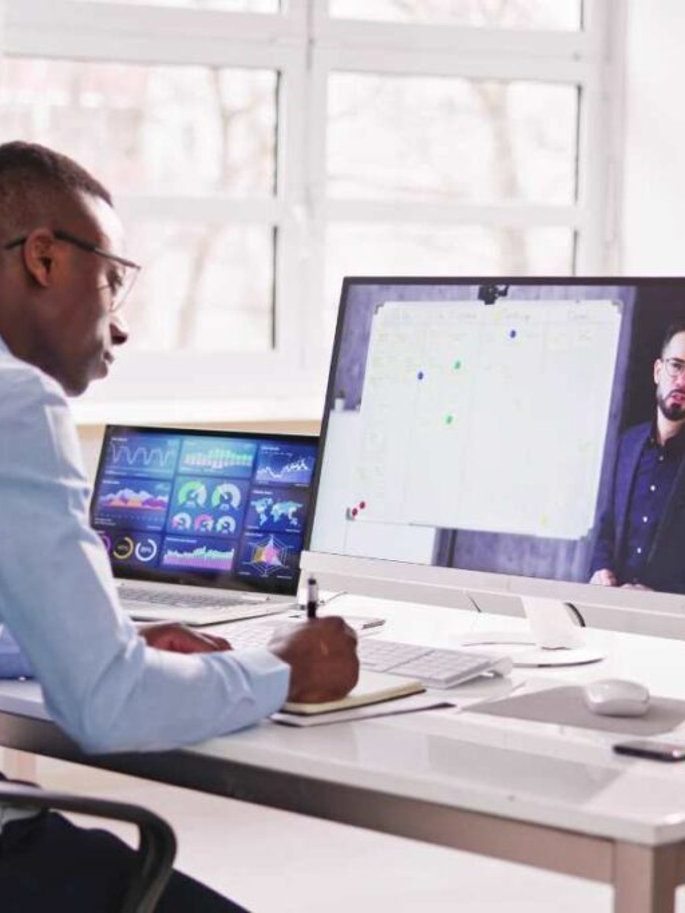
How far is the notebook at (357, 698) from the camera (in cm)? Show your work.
Edge pixels: (279, 711), (415, 679)
Physical size ≈ 14.5 cm
Size in the image = √((415 - 279)² + (711 - 679)²) = 140 px
Focal length ≈ 1890 px
Distance from the camera = focal length · physical size / size in the image = 1890 · 14.5 / 140 = 195.8 cm
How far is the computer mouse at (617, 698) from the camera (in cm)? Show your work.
Edge pixels: (584, 695), (651, 699)
Physical size ≈ 6.7 cm
Size in the image = √((651 - 584)² + (699 - 695)²) = 67 px
Distance from the camera = focal length · physical size / size in the image = 1890 · 6.7 / 67 = 189.0 cm
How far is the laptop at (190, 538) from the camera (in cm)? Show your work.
Edge pixels: (90, 519), (308, 519)
Physical size ≈ 30.2 cm
Size in the image = 308 - 90 = 218 px
Distance from the camera = focal length · physical size / size in the image = 1890 · 30.2 / 218 = 261.8 cm
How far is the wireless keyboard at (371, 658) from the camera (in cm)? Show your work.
Edge pixels: (213, 627), (493, 677)
Physical size ≈ 32.2 cm
Size in the image = √((493 - 213)² + (677 - 627)²) = 284 px
Distance from the camera = focal length · physical size / size in the image = 1890 · 32.2 / 284 = 214.3 cm
